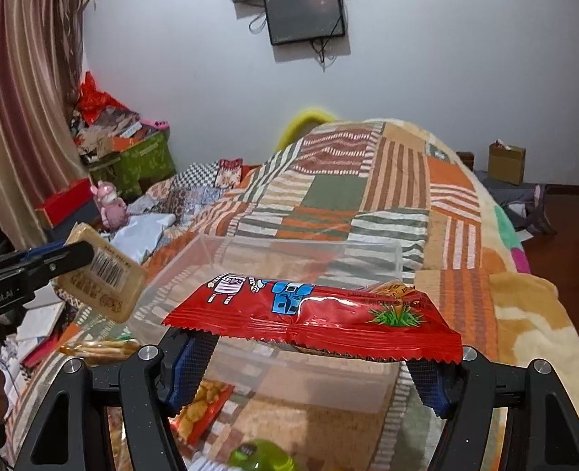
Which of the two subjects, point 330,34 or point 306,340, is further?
point 330,34

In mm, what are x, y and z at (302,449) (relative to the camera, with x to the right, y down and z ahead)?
(8, 170, 178)

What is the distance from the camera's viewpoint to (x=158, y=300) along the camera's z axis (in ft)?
0.957

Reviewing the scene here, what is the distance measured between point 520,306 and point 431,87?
1414 mm

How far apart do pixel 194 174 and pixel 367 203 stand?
836 millimetres

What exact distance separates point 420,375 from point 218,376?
218 millimetres

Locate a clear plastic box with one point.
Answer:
[295,252]

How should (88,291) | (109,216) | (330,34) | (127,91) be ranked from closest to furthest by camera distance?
(88,291) → (109,216) → (330,34) → (127,91)

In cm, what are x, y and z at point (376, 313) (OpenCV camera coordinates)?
(2.6, 2.4, 8.0)

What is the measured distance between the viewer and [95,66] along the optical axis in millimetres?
1507

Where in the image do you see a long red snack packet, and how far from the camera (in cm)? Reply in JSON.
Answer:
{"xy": [313, 316], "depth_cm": 8.0}

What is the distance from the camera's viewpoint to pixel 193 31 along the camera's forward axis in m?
1.306

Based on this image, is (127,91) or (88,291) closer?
(88,291)

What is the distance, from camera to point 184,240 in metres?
0.525

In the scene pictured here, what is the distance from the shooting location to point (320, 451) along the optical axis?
17.3cm

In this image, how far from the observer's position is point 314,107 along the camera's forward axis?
147.0cm

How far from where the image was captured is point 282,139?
5.225 ft

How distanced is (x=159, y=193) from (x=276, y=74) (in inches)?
35.48

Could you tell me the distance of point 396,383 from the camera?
219 mm
